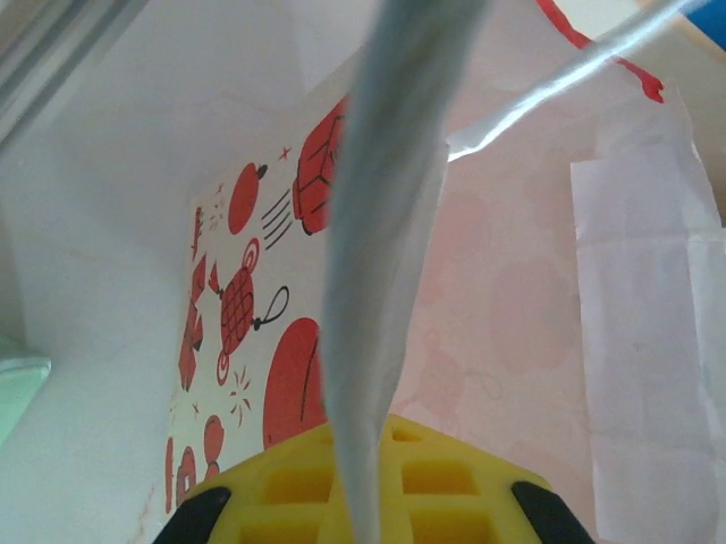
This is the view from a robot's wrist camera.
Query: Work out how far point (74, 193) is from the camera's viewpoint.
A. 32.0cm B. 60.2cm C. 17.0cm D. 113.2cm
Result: A.
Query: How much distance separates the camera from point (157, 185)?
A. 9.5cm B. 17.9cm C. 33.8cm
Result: C.
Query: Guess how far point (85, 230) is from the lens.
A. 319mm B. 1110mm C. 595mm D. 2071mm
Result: A.
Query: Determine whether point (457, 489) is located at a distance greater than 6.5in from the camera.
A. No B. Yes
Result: A.
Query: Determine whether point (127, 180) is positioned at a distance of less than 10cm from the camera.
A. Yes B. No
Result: B.
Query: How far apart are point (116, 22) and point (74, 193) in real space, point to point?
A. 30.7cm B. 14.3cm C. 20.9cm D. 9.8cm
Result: B.
